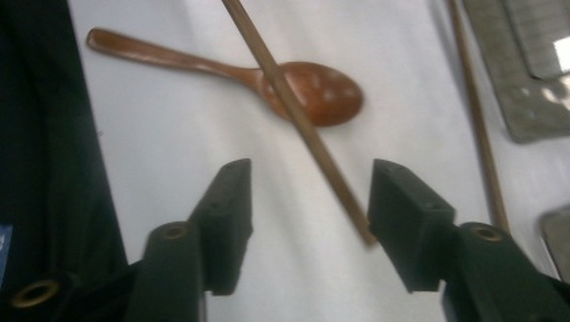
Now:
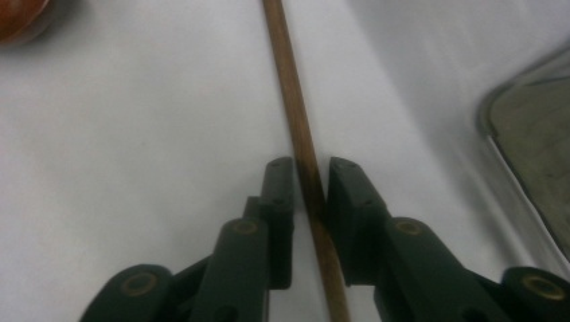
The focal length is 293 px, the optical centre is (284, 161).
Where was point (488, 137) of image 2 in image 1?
[540, 237]
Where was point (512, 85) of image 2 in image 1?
[556, 213]
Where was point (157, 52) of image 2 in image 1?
[377, 147]
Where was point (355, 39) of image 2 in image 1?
[478, 168]
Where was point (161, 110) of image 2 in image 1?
[371, 176]
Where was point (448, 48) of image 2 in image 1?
[524, 185]
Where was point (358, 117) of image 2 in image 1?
[472, 208]
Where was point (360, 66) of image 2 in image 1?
[478, 182]
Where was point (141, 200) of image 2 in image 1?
[344, 222]
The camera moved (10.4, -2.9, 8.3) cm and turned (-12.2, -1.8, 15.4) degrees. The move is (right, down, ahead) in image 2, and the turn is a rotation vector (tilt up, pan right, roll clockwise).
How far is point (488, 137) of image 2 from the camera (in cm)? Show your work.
Same point in image 1: (540, 237)
Lens distortion: small
Without the rotation = (540, 237) rotated by (12.2, 1.8, -15.4) degrees = (558, 102)
Disparity in x = 558 − 488 = 70 px
Pixels from centre = 558 − 284 = 274 px
Depth = (focal length × move right − pixels from centre × move ahead) ÷ disparity = (293 × 10.4 − 274 × 8.3) ÷ 70 = (3047.2 − 2274.2) ÷ 70 = 773 ÷ 70 = 11.0 cm
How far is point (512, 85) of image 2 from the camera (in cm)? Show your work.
Same point in image 1: (556, 213)
Lens distortion: small
Without the rotation = (556, 213) rotated by (12.2, 1.8, -15.4) degrees = (573, 73)
Disparity in x = 573 − 512 = 61 px
Pixels from centre = 573 − 284 = 289 px
Depth = (focal length × move right − pixels from centre × move ahead) ÷ disparity = (293 × 10.4 − 289 × 8.3) ÷ 61 = (3047.2 − 2398.7) ÷ 61 = 648.5 ÷ 61 = 10.6 cm
